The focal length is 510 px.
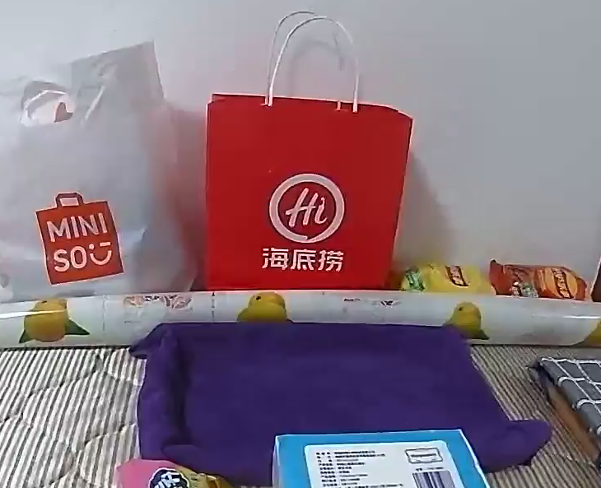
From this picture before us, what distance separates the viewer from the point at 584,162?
2.450ft

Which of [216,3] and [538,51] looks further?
[538,51]

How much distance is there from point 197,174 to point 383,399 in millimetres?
375

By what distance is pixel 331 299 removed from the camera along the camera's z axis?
575 mm

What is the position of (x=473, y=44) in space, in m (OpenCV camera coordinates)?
(0.240, -0.297, 0.658)

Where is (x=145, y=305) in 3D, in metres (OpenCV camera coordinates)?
(-0.170, 0.063, 0.536)

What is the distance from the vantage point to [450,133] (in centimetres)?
70.2

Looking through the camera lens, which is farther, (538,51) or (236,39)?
(538,51)

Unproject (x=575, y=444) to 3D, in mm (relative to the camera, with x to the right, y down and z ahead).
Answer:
(304, 200, 461)

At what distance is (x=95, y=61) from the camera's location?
0.44 metres

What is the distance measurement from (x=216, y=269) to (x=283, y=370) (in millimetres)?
148

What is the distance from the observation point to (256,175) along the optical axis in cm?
55.8

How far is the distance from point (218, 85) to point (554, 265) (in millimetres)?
612

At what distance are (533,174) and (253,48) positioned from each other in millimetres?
455

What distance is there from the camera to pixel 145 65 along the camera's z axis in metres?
0.50

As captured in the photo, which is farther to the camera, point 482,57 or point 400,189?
point 482,57

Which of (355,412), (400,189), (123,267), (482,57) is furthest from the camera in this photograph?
(482,57)

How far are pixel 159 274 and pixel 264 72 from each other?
0.956ft

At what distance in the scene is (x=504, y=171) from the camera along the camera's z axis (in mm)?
734

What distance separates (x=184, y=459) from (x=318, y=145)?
0.35 meters

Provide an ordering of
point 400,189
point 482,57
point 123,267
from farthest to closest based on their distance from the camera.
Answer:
1. point 482,57
2. point 400,189
3. point 123,267

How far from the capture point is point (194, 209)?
25.91 inches

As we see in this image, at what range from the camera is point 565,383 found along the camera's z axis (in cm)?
50.4
